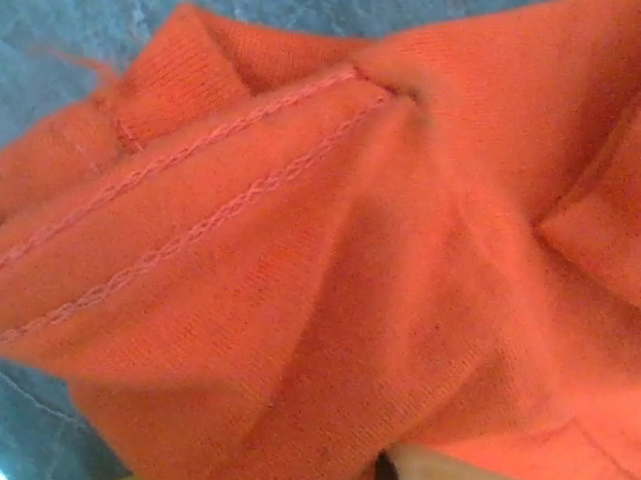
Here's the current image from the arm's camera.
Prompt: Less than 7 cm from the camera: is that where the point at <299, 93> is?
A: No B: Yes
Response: A

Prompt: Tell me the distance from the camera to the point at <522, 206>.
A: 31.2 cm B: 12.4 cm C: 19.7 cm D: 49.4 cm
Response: B

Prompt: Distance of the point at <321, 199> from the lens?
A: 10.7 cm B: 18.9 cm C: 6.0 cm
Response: A

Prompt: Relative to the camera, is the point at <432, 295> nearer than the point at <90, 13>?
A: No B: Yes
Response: A

